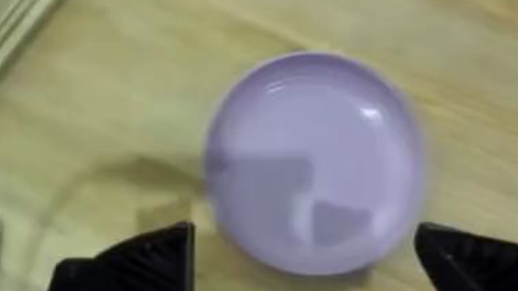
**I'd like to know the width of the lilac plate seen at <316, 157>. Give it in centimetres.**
17.9 cm

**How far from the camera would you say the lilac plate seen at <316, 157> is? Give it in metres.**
0.422 m

